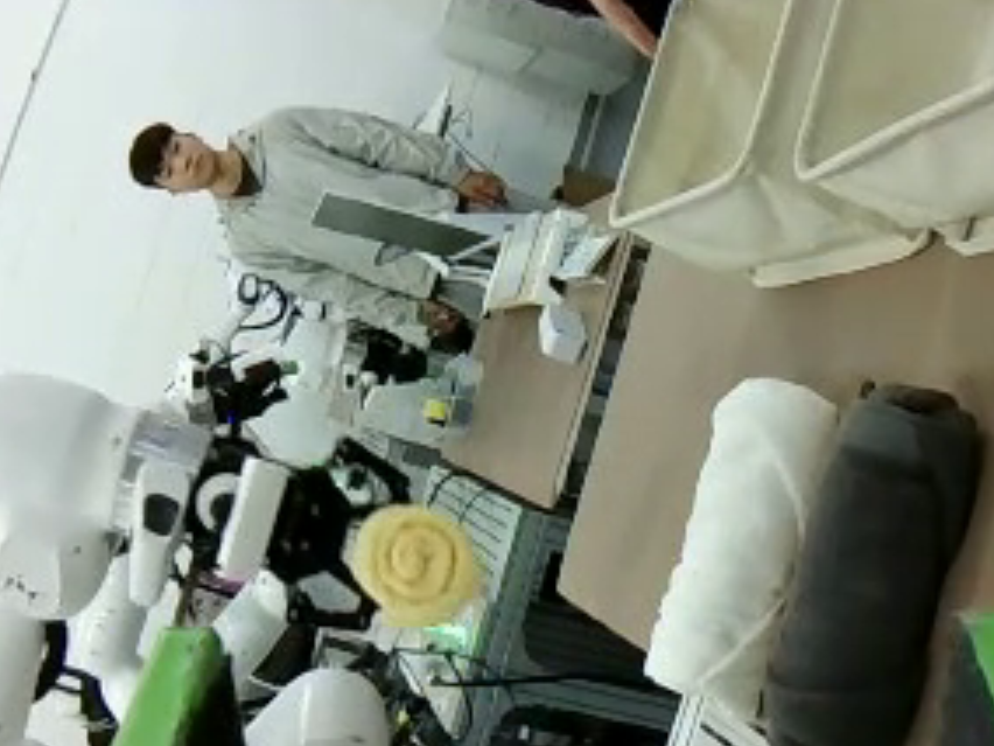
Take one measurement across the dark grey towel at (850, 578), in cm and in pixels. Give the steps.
Physical size ~ 7.3 cm
Edge pixels: (800, 565), (935, 601)
Size in the image = sqrt((935 - 800)**2 + (601 - 565)**2) = 140 px
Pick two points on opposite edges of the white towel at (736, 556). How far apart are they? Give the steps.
Physical size ~ 20.3 cm
Edge pixels: (699, 692), (785, 382)
Size in the image = sqrt((785 - 699)**2 + (692 - 382)**2) = 322 px
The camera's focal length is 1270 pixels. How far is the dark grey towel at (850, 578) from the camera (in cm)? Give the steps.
Distance from the camera = focal length * physical size / size in the image = 1270 * 7.3 / 140 = 66.2 cm
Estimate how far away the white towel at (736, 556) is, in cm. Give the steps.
Distance from the camera = focal length * physical size / size in the image = 1270 * 20.3 / 322 = 80.1 cm
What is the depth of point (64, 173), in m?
4.332
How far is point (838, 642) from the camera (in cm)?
62.3
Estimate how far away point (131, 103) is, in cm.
441.3
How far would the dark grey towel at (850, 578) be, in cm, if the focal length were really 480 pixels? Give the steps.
Distance from the camera = focal length * physical size / size in the image = 480 * 7.3 / 140 = 25.0 cm
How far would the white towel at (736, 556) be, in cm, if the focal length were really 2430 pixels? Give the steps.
Distance from the camera = focal length * physical size / size in the image = 2430 * 20.3 / 322 = 153.2 cm
